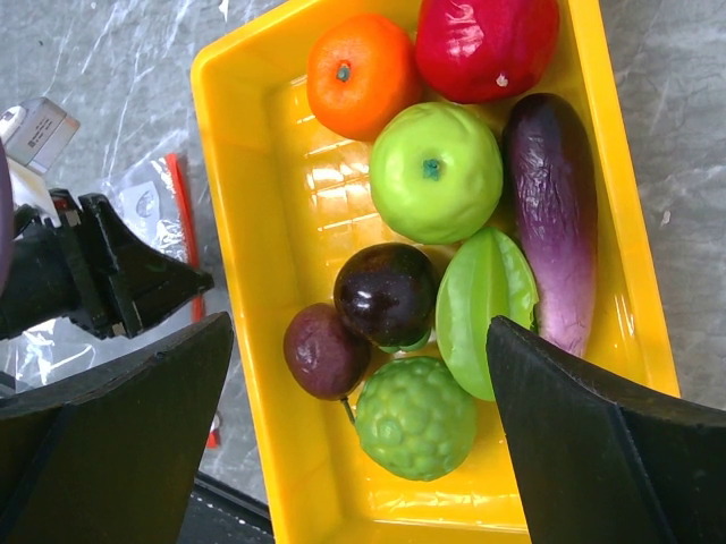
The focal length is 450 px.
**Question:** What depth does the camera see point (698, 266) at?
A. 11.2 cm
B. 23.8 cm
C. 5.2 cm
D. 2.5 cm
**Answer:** B. 23.8 cm

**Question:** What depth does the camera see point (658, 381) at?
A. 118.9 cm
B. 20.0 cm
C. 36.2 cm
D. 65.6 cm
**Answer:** B. 20.0 cm

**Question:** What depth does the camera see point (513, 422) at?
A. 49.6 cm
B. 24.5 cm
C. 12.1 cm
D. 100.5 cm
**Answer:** C. 12.1 cm

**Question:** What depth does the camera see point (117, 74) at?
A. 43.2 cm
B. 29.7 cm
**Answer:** A. 43.2 cm

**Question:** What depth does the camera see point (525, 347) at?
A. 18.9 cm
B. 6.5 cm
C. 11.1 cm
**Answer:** C. 11.1 cm

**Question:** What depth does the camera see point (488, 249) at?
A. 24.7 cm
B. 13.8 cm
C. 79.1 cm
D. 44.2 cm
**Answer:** A. 24.7 cm

